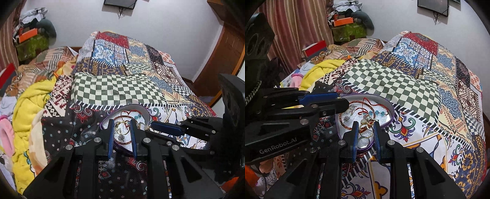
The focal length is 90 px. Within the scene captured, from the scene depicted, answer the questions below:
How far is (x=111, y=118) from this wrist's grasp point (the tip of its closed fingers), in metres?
0.039

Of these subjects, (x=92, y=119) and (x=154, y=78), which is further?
(x=154, y=78)

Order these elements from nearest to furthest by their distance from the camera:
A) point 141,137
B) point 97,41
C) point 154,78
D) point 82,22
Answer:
point 141,137 < point 154,78 < point 97,41 < point 82,22

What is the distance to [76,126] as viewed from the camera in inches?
6.00

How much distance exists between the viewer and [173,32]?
1.085 metres

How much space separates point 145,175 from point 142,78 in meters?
0.299

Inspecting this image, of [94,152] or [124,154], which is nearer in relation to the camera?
[94,152]

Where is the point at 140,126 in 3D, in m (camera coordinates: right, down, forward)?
(0.034, 0.054, 0.173)

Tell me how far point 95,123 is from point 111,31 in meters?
1.375

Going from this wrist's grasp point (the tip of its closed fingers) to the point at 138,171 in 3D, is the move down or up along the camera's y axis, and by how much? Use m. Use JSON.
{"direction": "down", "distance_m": 0.100}

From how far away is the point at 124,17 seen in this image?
93.9 centimetres

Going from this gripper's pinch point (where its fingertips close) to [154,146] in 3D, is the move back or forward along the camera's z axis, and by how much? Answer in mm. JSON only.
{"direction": "back", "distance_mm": 62}

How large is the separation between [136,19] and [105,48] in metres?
1.012

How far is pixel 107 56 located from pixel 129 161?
470 millimetres

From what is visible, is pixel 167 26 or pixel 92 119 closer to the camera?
pixel 92 119

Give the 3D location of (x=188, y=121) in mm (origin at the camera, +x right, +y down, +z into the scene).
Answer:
(111, 39, 129)

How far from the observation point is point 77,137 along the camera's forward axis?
0.147 m

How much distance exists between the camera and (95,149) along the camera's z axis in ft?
0.223

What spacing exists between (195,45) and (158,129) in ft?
6.737

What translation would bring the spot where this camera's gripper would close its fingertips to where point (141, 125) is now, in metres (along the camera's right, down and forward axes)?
(0.037, 0.018, 0.045)

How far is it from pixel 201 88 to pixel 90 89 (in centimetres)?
222.8

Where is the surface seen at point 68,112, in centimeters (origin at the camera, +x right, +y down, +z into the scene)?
(-11.5, 2.9, 17.1)

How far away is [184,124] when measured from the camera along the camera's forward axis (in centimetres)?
11.9

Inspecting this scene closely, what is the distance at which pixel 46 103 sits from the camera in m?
0.177

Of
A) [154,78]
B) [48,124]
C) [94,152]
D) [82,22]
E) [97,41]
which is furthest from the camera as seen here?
[82,22]

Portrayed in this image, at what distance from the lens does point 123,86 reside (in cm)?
25.5

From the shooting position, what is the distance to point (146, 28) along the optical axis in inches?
42.59
